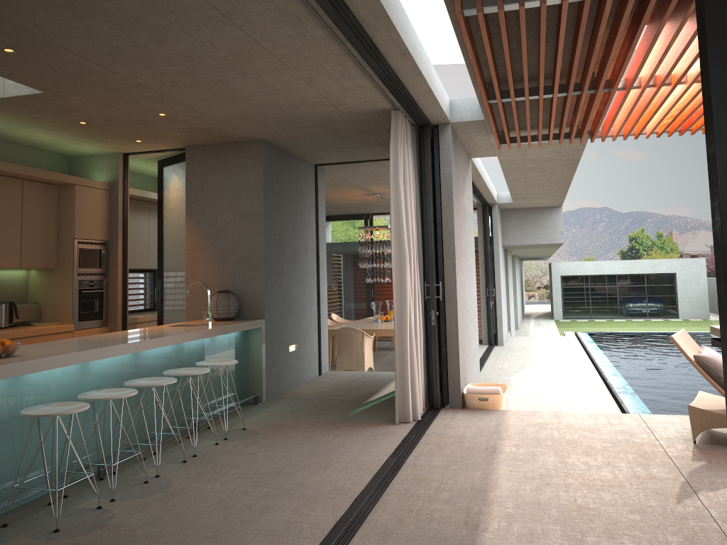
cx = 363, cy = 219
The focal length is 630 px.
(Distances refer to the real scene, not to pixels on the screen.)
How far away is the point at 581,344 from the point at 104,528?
43.3 ft

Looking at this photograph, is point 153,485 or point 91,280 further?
point 91,280

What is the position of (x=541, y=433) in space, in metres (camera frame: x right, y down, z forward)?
(1.51, 1.82, 5.32)

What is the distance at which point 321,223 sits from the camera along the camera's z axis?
29.8 ft

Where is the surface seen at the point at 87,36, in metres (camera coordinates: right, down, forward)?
(-1.79, -1.19, 4.08)

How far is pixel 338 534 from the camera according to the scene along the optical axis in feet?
10.8

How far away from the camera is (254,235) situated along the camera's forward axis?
715 cm

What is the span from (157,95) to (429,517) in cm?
395

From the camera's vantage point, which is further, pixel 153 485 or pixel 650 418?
pixel 650 418

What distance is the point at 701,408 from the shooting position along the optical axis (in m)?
4.92

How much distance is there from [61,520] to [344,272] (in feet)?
41.7

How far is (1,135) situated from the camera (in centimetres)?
669

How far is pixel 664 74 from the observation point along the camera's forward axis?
4649 millimetres

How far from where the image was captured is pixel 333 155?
27.3ft

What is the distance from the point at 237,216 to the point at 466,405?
327cm

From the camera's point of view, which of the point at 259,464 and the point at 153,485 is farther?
the point at 259,464

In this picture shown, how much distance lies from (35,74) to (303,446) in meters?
3.57

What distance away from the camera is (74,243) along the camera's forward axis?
709cm

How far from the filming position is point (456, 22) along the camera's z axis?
4.00 m

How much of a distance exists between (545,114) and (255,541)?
4844mm

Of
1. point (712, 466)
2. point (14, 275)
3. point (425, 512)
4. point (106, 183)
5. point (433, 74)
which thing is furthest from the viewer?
point (106, 183)

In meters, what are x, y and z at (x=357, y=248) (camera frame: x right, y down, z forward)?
(-0.16, 0.73, 16.20)

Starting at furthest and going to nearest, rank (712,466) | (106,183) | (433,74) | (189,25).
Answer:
(106,183) > (433,74) > (712,466) > (189,25)
